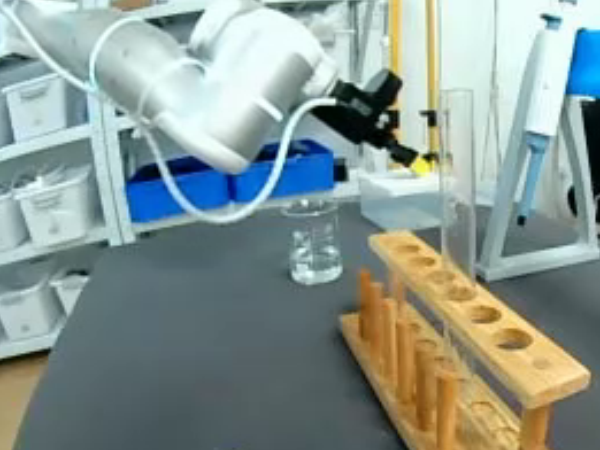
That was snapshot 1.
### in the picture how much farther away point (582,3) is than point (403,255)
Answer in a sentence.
The additional distance from the camera to point (582,3), beyond point (403,255), is 2.16 meters.

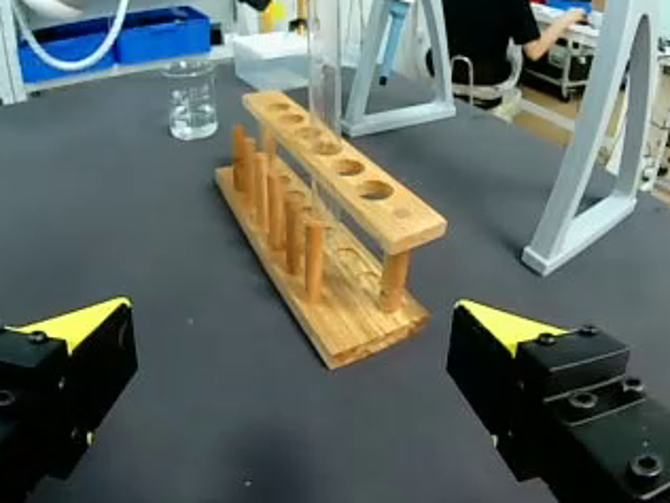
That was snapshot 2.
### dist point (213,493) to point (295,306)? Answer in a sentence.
The estimated distance from point (295,306) to point (213,493) is 0.13 meters.

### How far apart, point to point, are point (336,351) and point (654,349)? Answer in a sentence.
The distance from point (336,351) to point (654,349) is 0.22 meters.

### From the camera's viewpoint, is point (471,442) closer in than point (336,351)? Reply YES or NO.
YES

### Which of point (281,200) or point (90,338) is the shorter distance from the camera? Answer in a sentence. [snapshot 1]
Point (281,200) and point (90,338) differ in depth, and the closer of them is point (90,338).

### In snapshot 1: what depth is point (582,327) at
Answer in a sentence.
The range from the camera to point (582,327) is 0.37 meters.

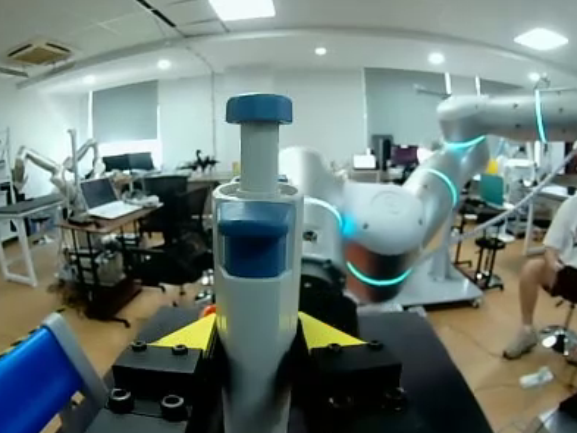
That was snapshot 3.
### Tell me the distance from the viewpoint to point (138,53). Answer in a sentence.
The range from the camera to point (138,53) is 3.33 meters.

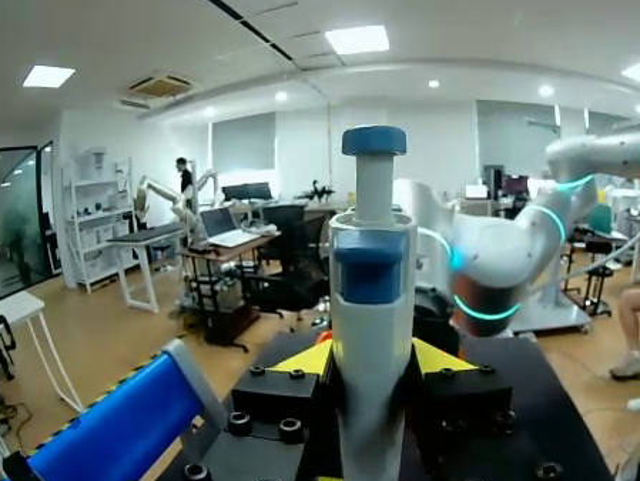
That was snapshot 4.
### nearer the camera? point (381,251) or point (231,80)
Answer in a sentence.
For point (381,251) versus point (231,80), closer to the camera is point (381,251).

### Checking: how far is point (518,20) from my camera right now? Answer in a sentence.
The range from the camera to point (518,20) is 1.73 meters.

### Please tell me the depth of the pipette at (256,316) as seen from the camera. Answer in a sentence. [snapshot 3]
Measured from the camera, the pipette at (256,316) is 0.09 meters away.

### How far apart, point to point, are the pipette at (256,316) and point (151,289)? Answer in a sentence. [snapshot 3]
The vector from the pipette at (256,316) to point (151,289) has a length of 2.69 meters.

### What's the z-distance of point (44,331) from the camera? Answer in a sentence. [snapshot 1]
The camera sees point (44,331) at a depth of 1.99 meters.

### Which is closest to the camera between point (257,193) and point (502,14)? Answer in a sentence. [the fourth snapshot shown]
Depth-wise, of point (257,193) and point (502,14), the nearer is point (502,14).

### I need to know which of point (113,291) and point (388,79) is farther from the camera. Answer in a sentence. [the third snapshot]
Comparing how far point (113,291) and point (388,79) are from the camera, the farther is point (388,79).

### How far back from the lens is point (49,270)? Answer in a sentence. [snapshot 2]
Seen from the camera, point (49,270) lies at a depth of 0.30 meters.

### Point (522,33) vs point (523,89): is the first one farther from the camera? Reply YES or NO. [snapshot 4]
NO

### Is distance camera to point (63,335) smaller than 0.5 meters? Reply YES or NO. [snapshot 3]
YES

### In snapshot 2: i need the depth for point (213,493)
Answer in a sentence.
Point (213,493) appears at a camera distance of 0.19 meters.

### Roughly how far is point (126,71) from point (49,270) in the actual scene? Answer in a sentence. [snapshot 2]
Taking depth into account, point (126,71) and point (49,270) are 1.64 meters apart.

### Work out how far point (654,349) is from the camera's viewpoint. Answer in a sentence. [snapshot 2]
The camera's distance to point (654,349) comes out to 0.25 meters.

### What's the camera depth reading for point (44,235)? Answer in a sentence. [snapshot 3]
The z-distance from the camera to point (44,235) is 3.61 meters.

